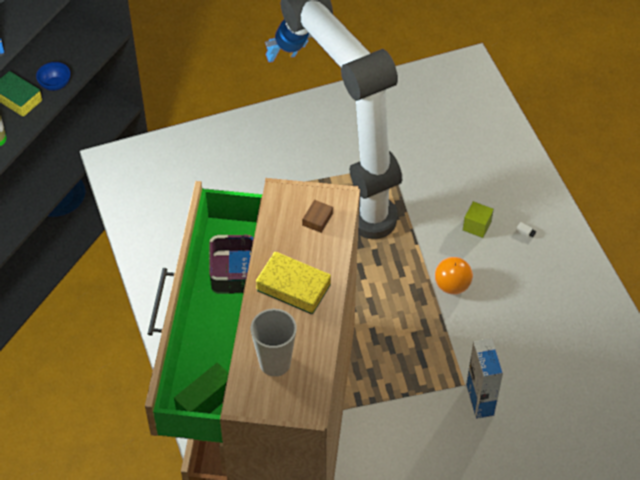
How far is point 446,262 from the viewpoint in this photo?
306.3 cm

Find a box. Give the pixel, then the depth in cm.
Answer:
[484,378], 278.7 cm

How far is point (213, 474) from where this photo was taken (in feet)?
8.871

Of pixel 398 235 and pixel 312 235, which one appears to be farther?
pixel 398 235

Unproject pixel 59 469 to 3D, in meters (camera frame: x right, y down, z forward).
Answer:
(-0.667, 0.588, 3.646)

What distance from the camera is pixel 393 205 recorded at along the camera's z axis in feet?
10.485

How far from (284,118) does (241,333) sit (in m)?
1.021

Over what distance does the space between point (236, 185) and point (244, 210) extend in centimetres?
54.8

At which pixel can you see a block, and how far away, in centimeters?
(204, 392), 247.4 centimeters

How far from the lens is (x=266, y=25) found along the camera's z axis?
4565 millimetres

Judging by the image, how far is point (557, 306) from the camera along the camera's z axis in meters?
3.082

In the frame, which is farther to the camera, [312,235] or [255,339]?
[312,235]

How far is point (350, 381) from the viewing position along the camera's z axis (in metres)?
2.971

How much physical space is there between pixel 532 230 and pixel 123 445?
1.236 m

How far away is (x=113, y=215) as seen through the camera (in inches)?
126.95

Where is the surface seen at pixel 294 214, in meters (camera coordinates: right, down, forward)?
(-0.047, -0.047, 2.631)

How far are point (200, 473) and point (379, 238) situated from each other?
74.4 centimetres

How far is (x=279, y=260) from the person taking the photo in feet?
8.303

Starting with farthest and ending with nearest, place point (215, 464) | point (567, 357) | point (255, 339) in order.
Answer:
point (567, 357) → point (215, 464) → point (255, 339)
